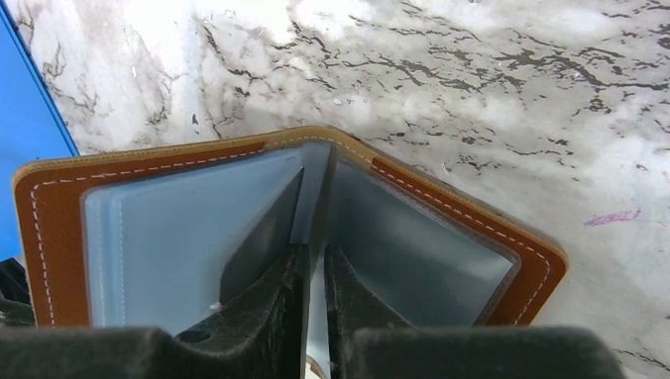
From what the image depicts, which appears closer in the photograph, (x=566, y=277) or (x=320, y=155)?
(x=566, y=277)

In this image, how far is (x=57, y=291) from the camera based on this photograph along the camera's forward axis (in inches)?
3.94

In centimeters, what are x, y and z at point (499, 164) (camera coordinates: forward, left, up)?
(11.0, -4.2, 0.6)

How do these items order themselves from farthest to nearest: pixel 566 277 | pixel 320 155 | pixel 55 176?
pixel 320 155 → pixel 566 277 → pixel 55 176

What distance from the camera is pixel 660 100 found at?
0.088 metres

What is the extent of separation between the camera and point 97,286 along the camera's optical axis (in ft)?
0.333

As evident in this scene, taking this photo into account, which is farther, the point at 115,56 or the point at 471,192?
the point at 115,56

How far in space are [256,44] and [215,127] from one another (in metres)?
0.040

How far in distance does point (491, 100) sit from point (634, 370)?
0.258ft

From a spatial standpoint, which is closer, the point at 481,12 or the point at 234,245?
the point at 481,12

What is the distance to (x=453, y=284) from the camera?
0.391 ft

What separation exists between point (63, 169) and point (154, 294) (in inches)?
1.55

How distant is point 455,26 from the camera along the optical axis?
10.5 cm

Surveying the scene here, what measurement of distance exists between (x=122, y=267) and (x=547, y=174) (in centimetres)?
10.5

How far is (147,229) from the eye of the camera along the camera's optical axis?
0.101 m

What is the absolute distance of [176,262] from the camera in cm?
11.2

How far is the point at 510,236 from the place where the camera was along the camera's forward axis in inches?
4.35

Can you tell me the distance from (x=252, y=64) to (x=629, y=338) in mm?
135

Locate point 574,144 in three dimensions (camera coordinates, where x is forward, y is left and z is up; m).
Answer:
(0.099, -0.055, 0.010)

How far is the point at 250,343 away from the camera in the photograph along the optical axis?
6.6 cm

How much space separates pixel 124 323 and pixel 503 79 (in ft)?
0.368

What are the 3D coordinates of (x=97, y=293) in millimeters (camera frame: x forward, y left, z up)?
(102, 58, -25)

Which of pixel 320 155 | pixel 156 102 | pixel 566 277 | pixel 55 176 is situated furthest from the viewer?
pixel 156 102
